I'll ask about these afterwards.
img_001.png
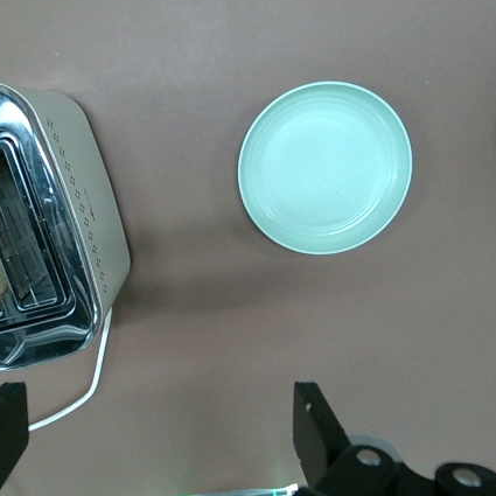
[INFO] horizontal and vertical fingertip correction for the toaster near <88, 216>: 3.4 inches left, 1.7 inches up
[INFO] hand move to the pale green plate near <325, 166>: 6.7 inches right, 3.7 inches up, 15.1 inches forward
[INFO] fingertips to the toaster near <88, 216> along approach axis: 10.4 inches
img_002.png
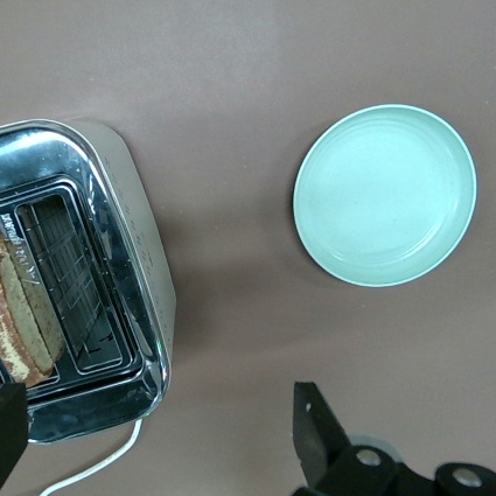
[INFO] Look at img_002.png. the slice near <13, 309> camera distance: 11.7 inches
